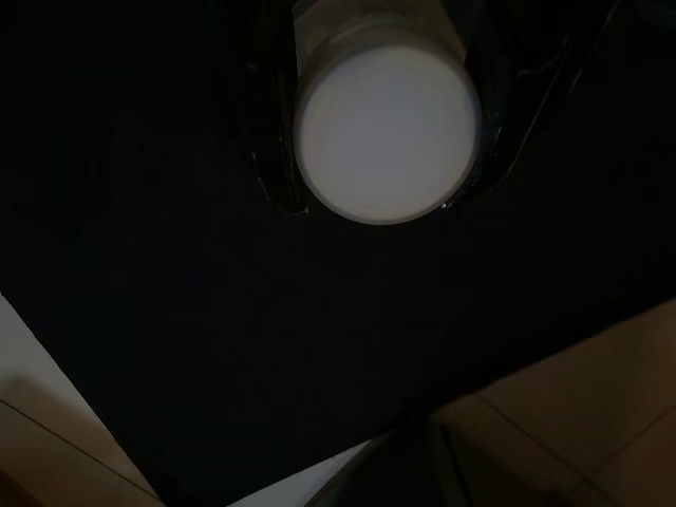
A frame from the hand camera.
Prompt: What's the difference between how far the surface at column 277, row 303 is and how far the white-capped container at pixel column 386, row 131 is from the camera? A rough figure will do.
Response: 65 centimeters

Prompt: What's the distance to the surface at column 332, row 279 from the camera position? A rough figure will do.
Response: 71 centimeters

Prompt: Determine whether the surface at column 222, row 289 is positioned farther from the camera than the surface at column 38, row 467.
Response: no

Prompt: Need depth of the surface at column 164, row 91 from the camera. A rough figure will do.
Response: 63 centimeters

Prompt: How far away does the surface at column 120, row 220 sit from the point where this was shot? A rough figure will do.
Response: 68 centimeters

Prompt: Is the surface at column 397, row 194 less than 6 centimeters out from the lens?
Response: no

